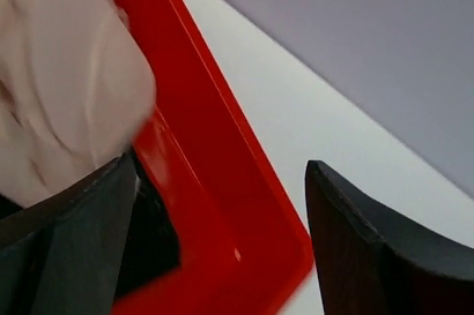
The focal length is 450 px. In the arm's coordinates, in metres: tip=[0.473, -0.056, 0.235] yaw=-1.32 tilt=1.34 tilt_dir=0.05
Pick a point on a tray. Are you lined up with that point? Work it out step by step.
Tray: at (221, 227)
Spot straight below the gripper: (29, 228)
Offset right in the picture ≈ 0.163 m
Offset up in the picture ≈ 0.017 m
Picture right, in the arm's axes = (cos(yaw), sin(yaw)) = (cos(-1.32), sin(-1.32)) = (0.248, -0.969)
Picture up, in the arm's axes = (-sin(yaw), cos(yaw)) = (0.969, 0.248)
Move = offset right × picture right + offset up × picture up = 0.163 × (0.248, -0.969) + 0.017 × (0.969, 0.248) = (0.057, -0.154) m
Target = tip + move = (0.473, -0.056) + (0.057, -0.154) = (0.530, -0.210) m
Length of the move = √(0.057² + (-0.154)²) = 0.164 m
Lined up (within 0.02 m)? 0.164 ≥ 0.02, so no
